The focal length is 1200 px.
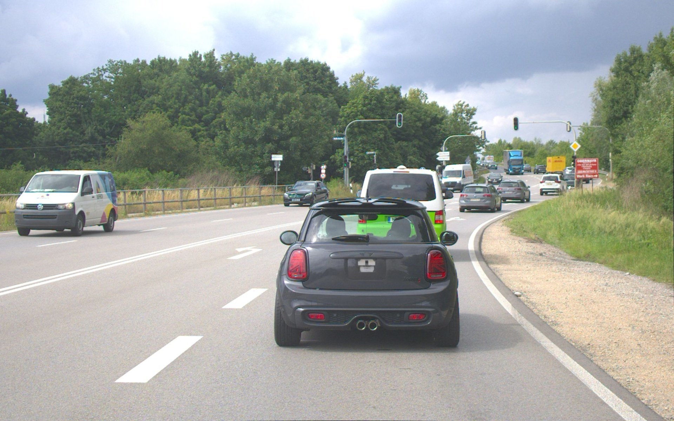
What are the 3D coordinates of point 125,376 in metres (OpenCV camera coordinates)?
(-1.68, 1.36, 9.65)

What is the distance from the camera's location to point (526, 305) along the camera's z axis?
51.9 feet

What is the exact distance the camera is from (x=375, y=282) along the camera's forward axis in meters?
10.6

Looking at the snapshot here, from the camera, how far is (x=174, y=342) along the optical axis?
1182 cm

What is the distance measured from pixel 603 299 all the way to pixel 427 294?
7.96m

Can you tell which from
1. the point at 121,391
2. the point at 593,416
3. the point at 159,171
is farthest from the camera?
the point at 159,171

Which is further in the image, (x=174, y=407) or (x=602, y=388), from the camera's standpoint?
(x=602, y=388)

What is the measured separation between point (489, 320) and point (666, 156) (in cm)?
2935

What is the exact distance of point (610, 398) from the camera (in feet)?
28.6

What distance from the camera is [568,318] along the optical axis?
15116 millimetres

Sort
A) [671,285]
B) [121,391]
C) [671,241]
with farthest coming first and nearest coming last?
[671,241], [671,285], [121,391]

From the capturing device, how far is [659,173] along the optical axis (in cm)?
4821

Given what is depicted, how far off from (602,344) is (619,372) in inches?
78.7

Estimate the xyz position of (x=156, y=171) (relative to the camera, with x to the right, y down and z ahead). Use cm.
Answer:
(-1167, -224, 7846)

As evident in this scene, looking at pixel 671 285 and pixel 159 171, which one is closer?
pixel 671 285

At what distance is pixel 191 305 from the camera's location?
15677 millimetres

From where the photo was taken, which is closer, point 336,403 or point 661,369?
point 336,403

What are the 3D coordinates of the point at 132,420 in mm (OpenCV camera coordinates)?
(-1338, 1407, 7946)

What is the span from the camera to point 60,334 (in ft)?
40.8

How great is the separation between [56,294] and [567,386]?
378 inches

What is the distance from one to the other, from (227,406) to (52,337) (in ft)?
14.1

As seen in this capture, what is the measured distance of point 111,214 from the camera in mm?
37265

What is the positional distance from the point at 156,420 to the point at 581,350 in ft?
16.0
